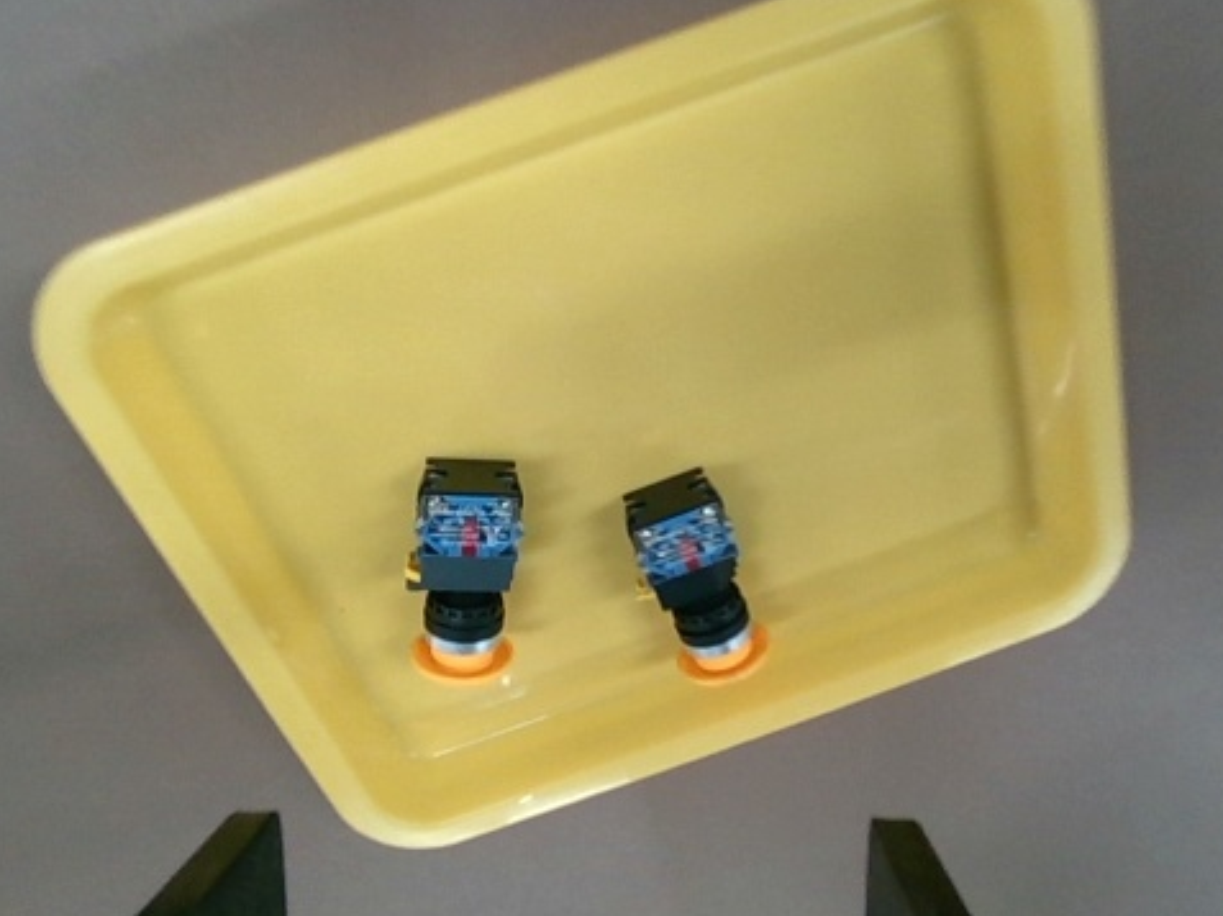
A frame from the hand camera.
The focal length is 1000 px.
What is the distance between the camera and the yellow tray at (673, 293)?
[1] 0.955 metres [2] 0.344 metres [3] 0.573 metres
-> [2] 0.344 metres
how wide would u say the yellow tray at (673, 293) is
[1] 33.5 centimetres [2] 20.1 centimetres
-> [1] 33.5 centimetres
